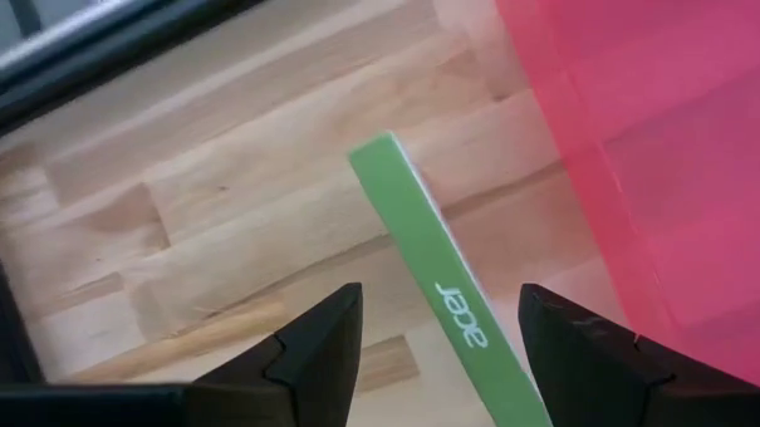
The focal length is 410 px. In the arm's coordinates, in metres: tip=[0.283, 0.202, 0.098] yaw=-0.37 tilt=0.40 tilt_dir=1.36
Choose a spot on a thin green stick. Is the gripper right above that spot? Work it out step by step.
Thin green stick: at (427, 263)
Where the gripper would land: (442, 296)
Error right in the image ≈ -0.005 m
Error up in the image ≈ 0.010 m
Image right, in the arm's axes = (cos(yaw), sin(yaw)) = (cos(-0.37), sin(-0.37)) = (0.932, -0.362)
Image up, in the arm's axes = (-sin(yaw), cos(yaw)) = (0.362, 0.932)
Move = error right · image right + error up · image up = -0.005 · (0.932, -0.362) + 0.010 · (0.362, 0.932) = (-0.001, 0.011) m
Target = tip + move = (0.283, 0.202) + (-0.001, 0.011) = (0.282, 0.213) m
Length of the move = √((-0.001)² + 0.011²) = 0.011 m
Lined up (within 0.02 m)? 0.011 < 0.02, so yes
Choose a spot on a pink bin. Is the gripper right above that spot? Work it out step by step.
Pink bin: at (665, 163)
Where the gripper would land: (442, 296)
Error right in the image ≈ 0.108 m
Error up in the image ≈ 0.054 m
Image right, in the arm's axes = (cos(yaw), sin(yaw)) = (cos(-0.37), sin(-0.37)) = (0.932, -0.362)
Image up, in the arm's axes = (-sin(yaw), cos(yaw)) = (0.362, 0.932)
Move = error right · image right + error up · image up = 0.108 · (0.932, -0.362) + 0.054 · (0.362, 0.932) = (0.120, 0.011) m
Target = tip + move = (0.283, 0.202) + (0.120, 0.011) = (0.403, 0.213) m
Length of the move = √(0.120² + 0.011²) = 0.121 m
Lined up (within 0.02 m)? 0.121 ≥ 0.02, so no
